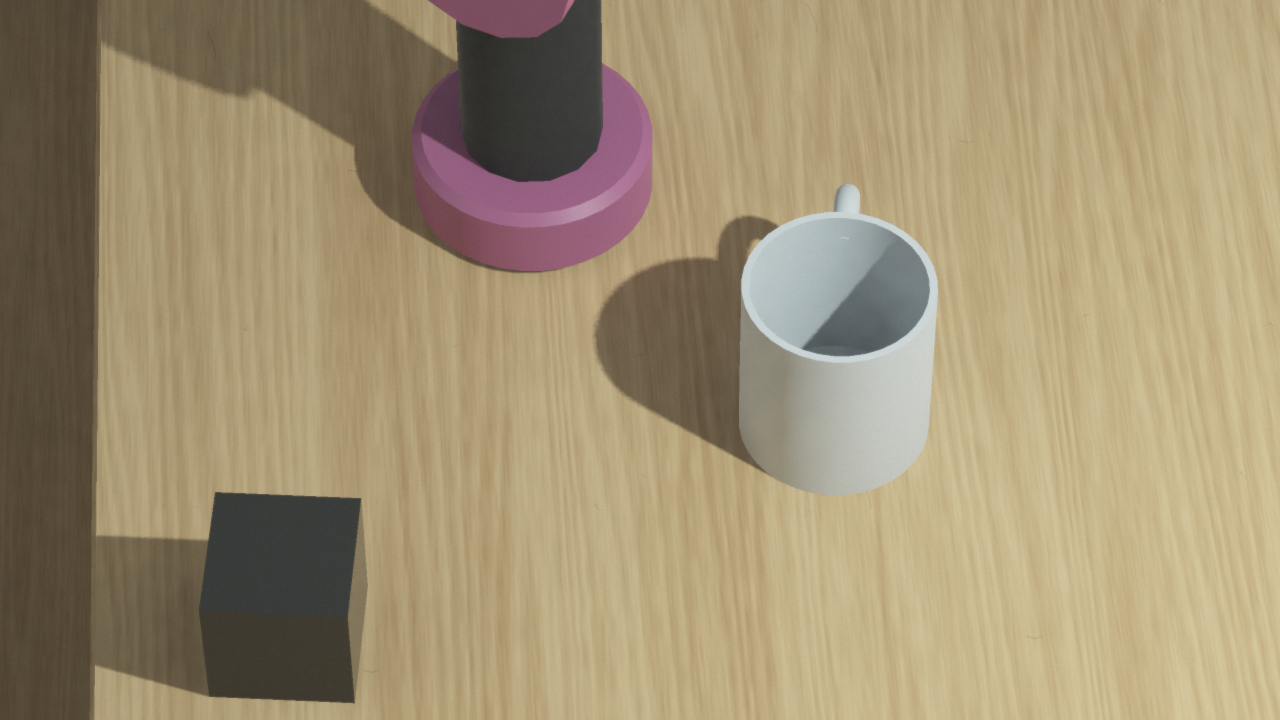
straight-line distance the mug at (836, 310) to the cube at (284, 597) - 0.3 m.
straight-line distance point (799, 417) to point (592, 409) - 0.1 m.
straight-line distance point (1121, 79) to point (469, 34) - 0.3 m.
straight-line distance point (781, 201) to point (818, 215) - 0.1 m.
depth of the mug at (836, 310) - 2.0 m.
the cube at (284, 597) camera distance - 1.8 m.
